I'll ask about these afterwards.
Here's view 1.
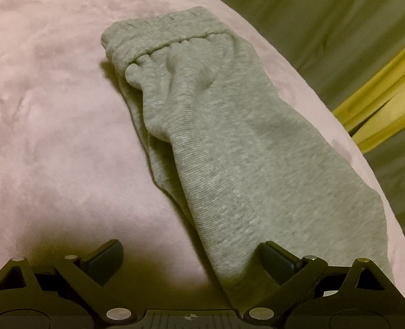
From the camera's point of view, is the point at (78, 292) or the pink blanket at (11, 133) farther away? The pink blanket at (11, 133).
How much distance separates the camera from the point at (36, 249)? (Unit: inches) 3.8 in.
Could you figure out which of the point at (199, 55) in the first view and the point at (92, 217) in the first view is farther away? The point at (199, 55) in the first view.
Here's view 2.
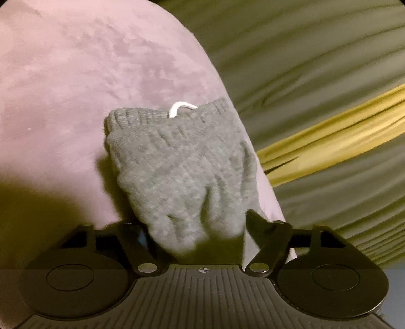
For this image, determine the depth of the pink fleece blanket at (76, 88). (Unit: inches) 3.8 in.
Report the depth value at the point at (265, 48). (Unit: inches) 34.5 in.
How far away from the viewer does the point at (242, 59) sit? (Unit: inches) 37.6 in.
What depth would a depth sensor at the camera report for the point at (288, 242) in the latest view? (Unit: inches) 3.1 in.
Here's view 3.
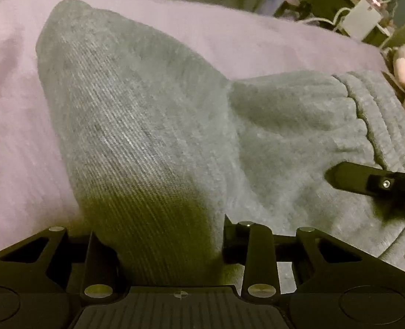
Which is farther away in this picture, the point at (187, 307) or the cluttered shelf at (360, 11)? The cluttered shelf at (360, 11).
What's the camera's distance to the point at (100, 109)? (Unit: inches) 3.5 in.
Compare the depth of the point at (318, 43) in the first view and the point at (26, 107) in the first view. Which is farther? The point at (318, 43) in the first view.
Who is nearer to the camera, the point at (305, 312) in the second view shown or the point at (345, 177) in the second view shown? The point at (305, 312) in the second view shown.
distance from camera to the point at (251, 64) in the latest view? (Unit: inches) 16.9 in.
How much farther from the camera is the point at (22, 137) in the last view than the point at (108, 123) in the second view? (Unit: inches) 3.6 in.
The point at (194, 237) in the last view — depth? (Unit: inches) 3.5 in.
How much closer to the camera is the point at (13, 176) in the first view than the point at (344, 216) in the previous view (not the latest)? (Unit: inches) 38.9 in.
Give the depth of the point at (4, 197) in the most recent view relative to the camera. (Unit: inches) 6.9 in.
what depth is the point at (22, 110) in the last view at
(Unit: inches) 8.4 in.
